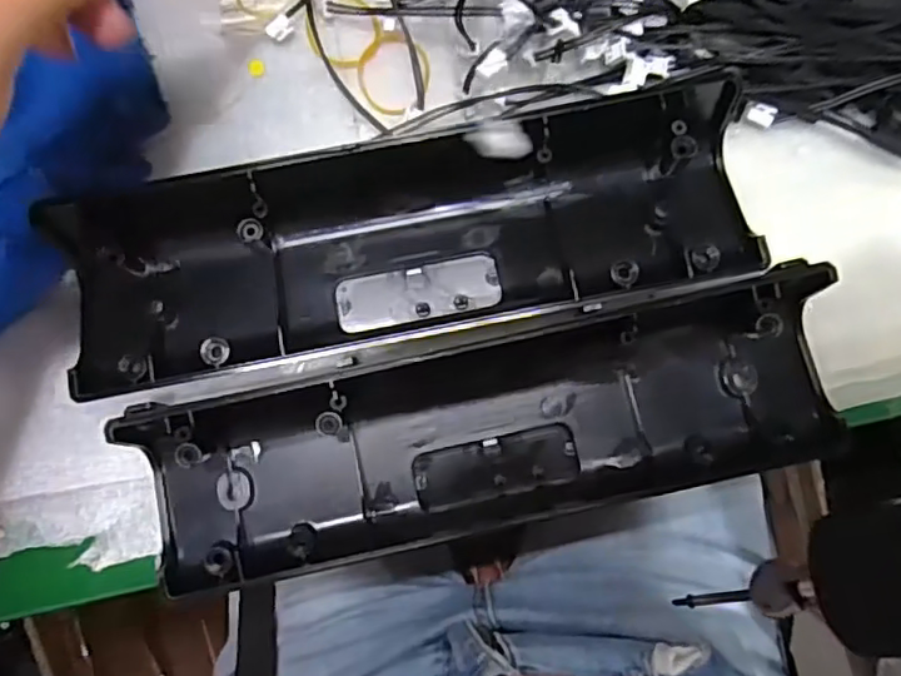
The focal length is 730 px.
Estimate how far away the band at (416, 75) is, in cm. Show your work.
Edge pixels: (392, 32), (392, 115)
Physical size ≈ 3.3 cm
Size in the image = 115 - 32 = 83 px
Depth = focal length · physical size / size in the image = 730 · 3.3 / 83 = 29.0 cm
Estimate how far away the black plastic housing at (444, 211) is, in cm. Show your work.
Edge pixels: (83, 300), (725, 174)
Physical size ≈ 24.0 cm
Size in the image = √((725 - 83)² + (300 - 174)²) = 654 px
Depth = focal length · physical size / size in the image = 730 · 24.0 / 654 = 26.8 cm
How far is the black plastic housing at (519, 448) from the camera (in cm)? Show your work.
Edge pixels: (107, 439), (834, 282)
Physical size ≈ 27.0 cm
Size in the image = √((834 - 107)² + (439 - 282)²) = 744 px
Depth = focal length · physical size / size in the image = 730 · 27.0 / 744 = 26.5 cm
